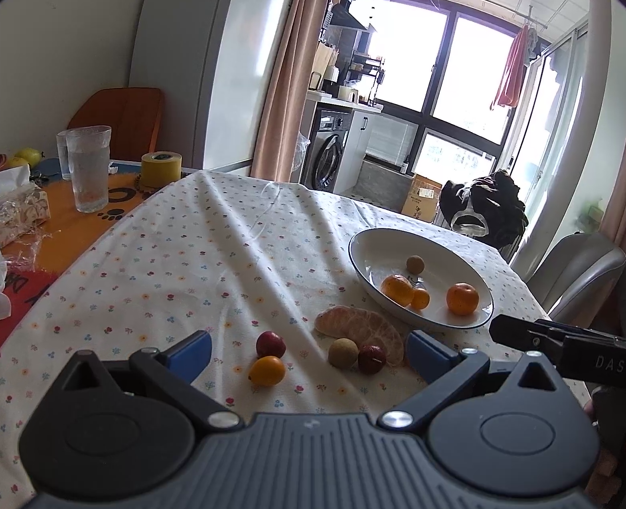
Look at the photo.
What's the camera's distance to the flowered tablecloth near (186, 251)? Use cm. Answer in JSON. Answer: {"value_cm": 33.9}
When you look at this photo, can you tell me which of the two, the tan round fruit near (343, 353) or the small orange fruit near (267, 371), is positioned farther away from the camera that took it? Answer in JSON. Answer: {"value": "tan round fruit"}
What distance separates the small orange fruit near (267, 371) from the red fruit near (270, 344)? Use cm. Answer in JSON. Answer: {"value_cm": 2.7}
